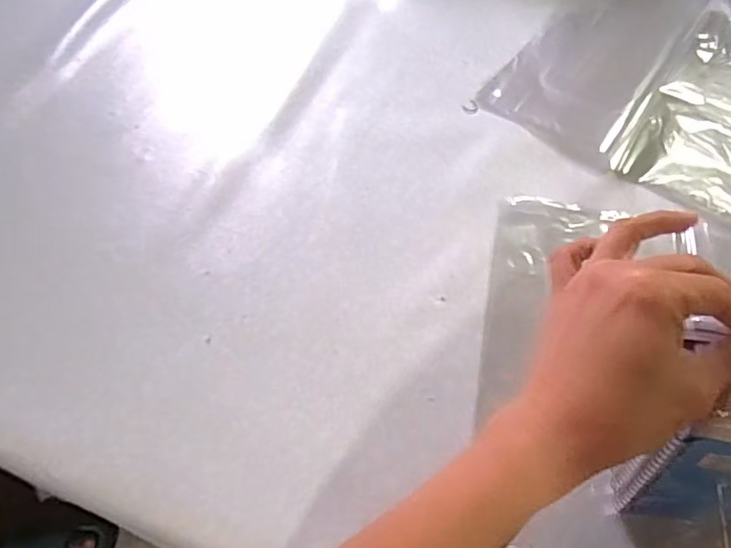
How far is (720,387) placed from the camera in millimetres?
226

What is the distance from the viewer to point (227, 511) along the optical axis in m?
0.38

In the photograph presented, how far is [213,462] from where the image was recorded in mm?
397

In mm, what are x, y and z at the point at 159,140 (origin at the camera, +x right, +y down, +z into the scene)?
(-173, -117, 526)

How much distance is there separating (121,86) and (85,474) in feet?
1.09

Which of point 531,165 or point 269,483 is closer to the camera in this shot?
point 269,483

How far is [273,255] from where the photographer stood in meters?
0.46

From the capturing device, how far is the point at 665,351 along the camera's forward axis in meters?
0.22

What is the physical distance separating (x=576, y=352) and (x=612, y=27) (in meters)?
0.45

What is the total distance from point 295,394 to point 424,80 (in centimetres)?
30.9

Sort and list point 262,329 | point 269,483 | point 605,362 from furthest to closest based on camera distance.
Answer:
1. point 262,329
2. point 269,483
3. point 605,362

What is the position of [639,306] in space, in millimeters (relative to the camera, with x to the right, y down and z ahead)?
(110, 13, 221)

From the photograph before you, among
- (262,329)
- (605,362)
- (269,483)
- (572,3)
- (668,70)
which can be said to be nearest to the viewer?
(605,362)

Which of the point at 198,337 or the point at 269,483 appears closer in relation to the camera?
the point at 269,483

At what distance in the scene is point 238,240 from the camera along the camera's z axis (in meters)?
0.47

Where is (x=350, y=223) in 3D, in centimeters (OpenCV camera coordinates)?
(-1.0, -4.2, 47.3)

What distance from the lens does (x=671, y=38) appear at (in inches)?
20.29

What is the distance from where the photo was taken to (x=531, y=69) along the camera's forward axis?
0.53 meters

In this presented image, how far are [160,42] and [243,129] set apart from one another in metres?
0.15

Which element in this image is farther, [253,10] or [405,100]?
[253,10]

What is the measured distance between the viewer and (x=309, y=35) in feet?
1.94

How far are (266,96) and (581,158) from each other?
0.967 feet

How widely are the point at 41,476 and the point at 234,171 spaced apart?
23.9 cm
